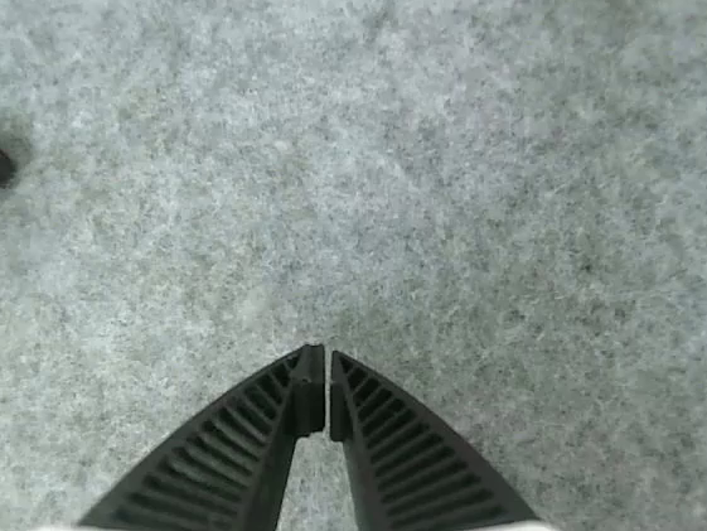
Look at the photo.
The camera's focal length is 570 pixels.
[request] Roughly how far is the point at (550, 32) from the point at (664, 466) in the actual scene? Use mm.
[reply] About 107 millimeters
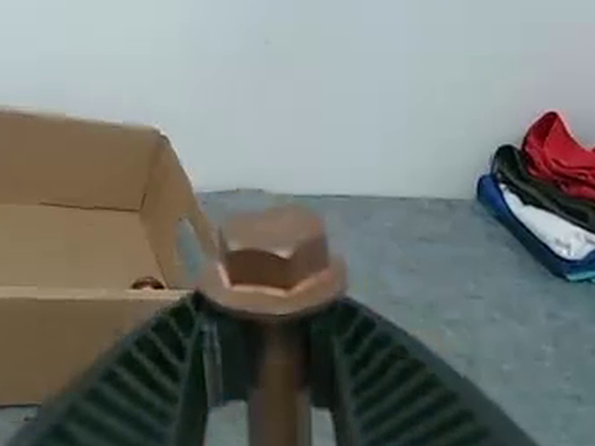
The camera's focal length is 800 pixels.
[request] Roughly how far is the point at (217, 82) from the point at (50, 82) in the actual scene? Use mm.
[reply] About 119 millimeters
